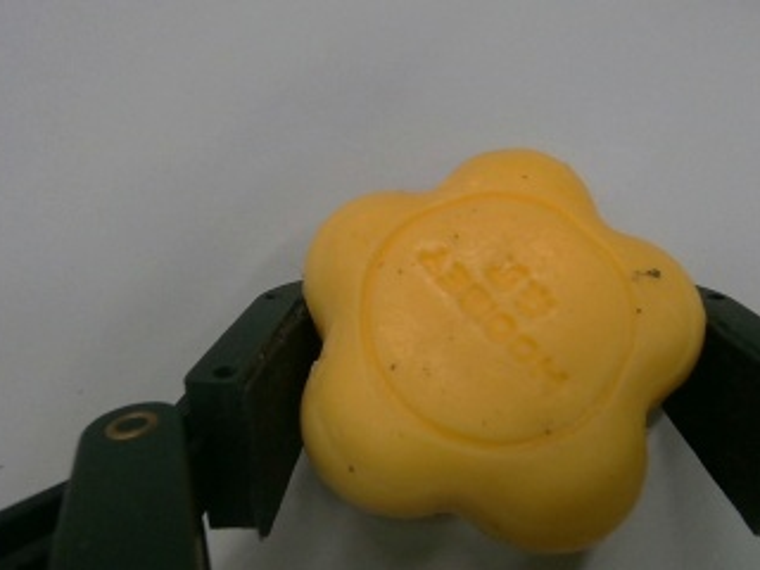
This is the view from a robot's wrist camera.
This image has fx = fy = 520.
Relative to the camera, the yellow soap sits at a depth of 68 mm.
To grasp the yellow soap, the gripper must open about 54 mm.
